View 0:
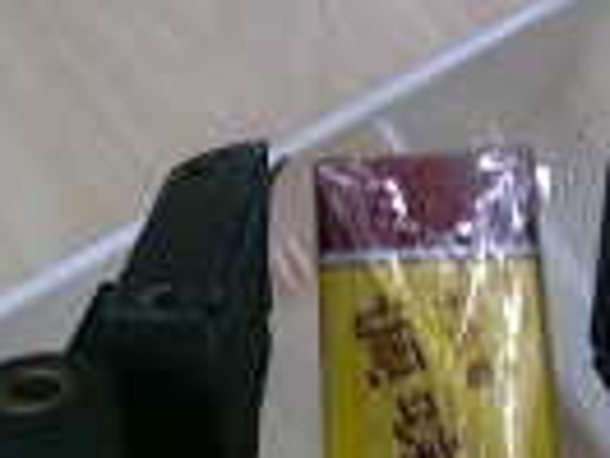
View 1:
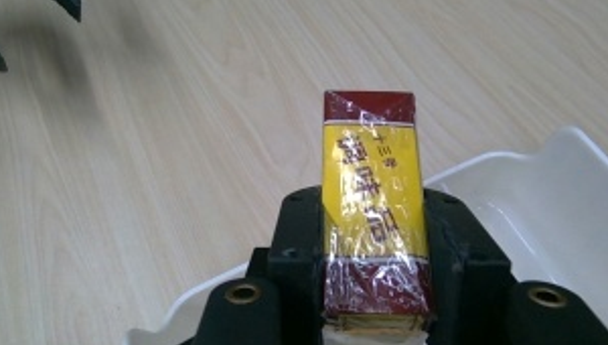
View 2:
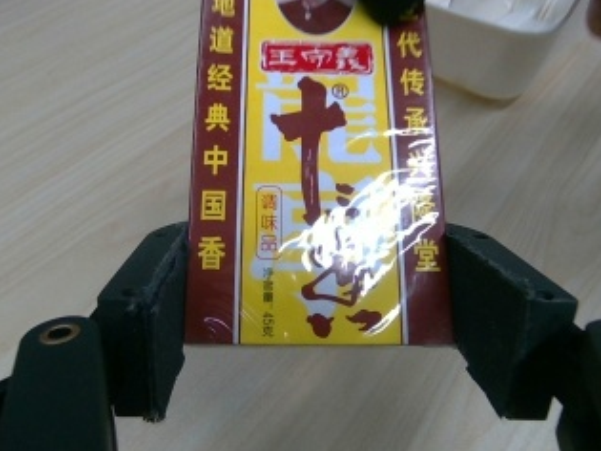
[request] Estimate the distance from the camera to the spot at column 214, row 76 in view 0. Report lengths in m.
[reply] 0.250 m
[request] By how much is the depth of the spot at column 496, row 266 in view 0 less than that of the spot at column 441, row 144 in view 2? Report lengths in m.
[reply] 0.173 m
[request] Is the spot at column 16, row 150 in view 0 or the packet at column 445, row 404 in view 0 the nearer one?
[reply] The packet at column 445, row 404 in view 0
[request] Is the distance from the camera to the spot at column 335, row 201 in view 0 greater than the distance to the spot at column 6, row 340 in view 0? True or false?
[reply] False
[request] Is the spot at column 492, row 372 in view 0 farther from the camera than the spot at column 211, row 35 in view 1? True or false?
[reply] False
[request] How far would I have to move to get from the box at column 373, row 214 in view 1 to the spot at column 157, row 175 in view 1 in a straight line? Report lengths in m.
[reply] 0.274 m
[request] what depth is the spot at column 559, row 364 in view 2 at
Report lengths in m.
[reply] 0.068 m
